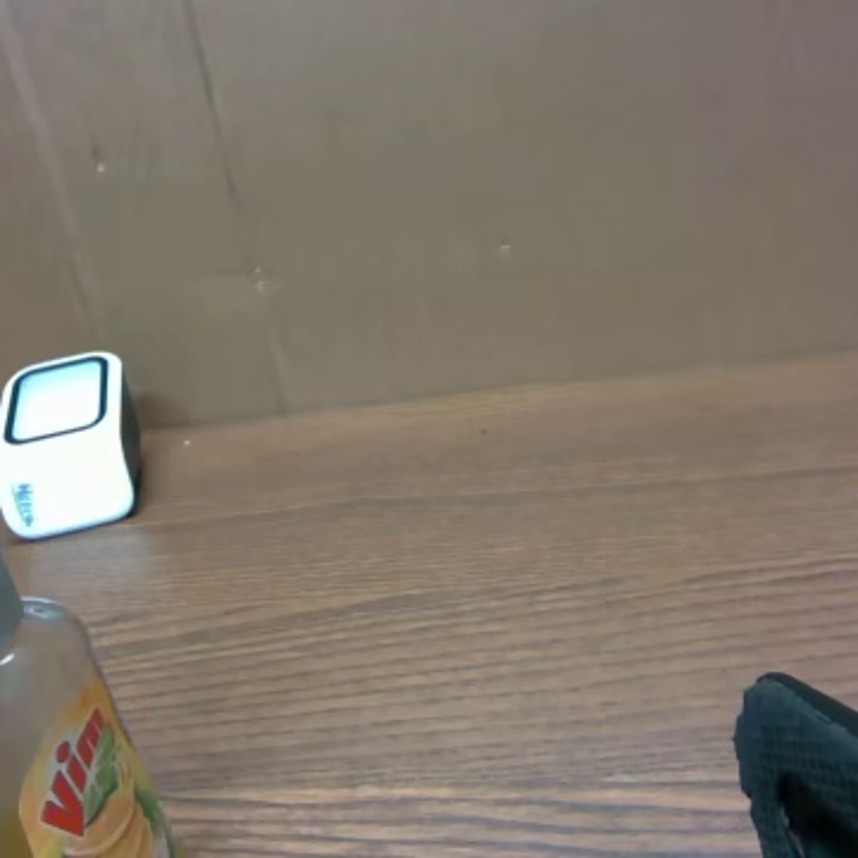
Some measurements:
**Forward distance along the tool axis, fingertips to the small bottle?
(A) 7.7 cm
(B) 3.8 cm
(C) 15.3 cm**
(A)

**To grab the small bottle, do I steer left or right?
(A) left
(B) right**
(A)

**In the wrist cam, what up/down offset separates the end effector's pointing axis from the small bottle?
(A) up 11.0 cm
(B) down 11.0 cm**
(B)

